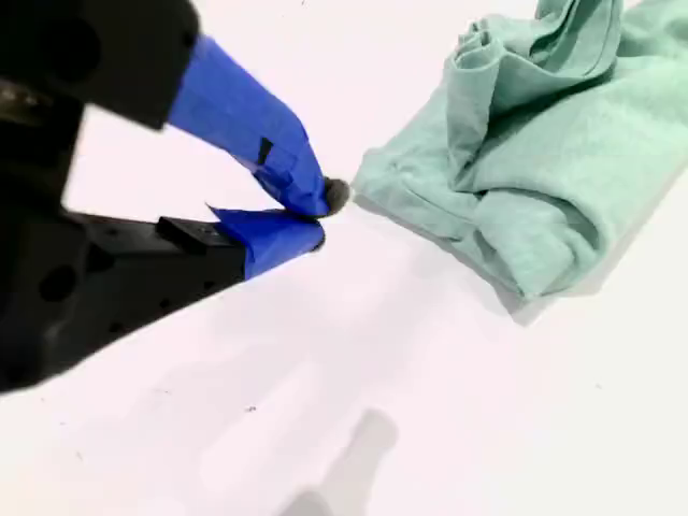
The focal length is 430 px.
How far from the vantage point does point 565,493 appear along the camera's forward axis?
0.363 feet

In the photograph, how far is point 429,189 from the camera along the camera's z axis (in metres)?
0.14

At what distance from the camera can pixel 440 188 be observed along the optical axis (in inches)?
5.37

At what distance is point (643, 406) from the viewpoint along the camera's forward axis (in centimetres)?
11.1

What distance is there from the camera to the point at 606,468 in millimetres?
109

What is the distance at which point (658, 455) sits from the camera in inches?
4.14

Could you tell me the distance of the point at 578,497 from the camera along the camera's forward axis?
10.9cm
